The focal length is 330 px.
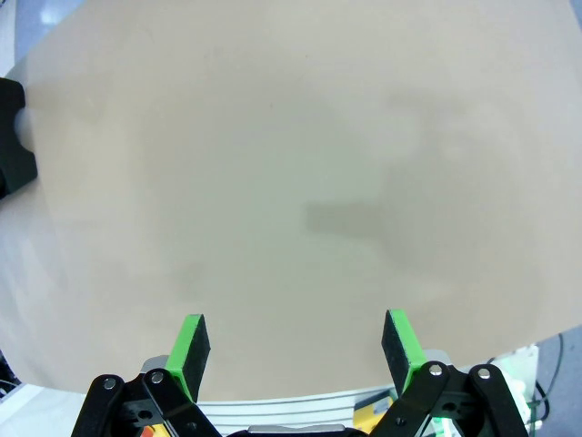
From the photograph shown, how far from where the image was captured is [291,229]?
33.7 centimetres

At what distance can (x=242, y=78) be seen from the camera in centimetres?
31.1

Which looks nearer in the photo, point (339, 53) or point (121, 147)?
point (339, 53)

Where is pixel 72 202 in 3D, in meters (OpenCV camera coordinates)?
(-0.301, -0.031, 0.388)

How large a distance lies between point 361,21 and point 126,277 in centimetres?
40.6

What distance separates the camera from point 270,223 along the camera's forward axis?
0.34 metres

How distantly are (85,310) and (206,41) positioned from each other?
41.6 centimetres

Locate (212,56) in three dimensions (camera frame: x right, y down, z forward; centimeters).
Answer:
(-8.2, -17.6, 31.0)

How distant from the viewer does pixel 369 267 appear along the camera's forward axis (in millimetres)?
330

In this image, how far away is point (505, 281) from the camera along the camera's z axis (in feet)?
1.00

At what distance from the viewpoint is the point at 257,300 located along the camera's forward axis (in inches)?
14.29

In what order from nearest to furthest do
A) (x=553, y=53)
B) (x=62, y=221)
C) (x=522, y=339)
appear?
(x=553, y=53)
(x=522, y=339)
(x=62, y=221)

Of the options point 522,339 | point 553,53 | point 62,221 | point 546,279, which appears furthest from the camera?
point 62,221

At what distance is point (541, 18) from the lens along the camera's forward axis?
0.755ft

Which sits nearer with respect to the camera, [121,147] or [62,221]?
[121,147]

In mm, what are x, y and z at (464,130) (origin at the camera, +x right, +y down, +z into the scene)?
(168, -91, 281)

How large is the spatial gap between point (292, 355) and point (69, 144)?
400 millimetres

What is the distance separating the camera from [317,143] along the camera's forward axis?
1.024 feet

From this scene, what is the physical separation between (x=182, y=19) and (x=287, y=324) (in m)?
0.36

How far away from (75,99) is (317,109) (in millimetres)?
320

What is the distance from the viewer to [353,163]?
310mm

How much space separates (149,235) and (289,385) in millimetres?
253

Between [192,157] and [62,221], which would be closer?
[192,157]
